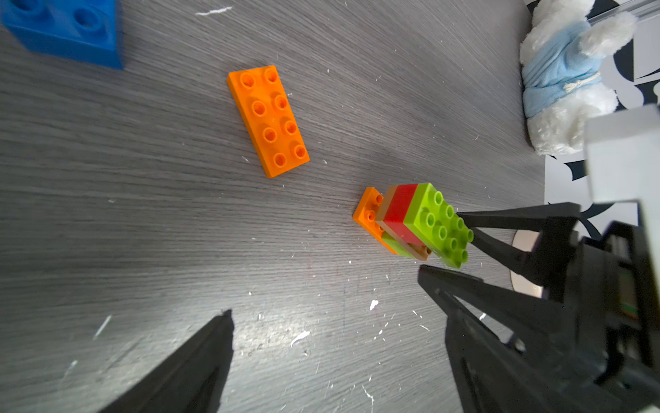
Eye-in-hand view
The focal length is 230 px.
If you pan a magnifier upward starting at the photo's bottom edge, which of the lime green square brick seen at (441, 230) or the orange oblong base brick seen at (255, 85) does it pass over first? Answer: the lime green square brick
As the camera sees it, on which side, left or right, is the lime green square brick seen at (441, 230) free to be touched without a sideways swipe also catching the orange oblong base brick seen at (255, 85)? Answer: right
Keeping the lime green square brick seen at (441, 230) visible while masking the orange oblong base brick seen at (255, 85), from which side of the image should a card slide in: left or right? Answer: left
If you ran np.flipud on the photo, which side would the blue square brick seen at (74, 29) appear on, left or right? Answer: left
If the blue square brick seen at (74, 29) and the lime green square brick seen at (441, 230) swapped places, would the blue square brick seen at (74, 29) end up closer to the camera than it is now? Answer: no
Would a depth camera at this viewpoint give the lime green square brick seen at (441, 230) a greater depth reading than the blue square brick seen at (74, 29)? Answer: yes
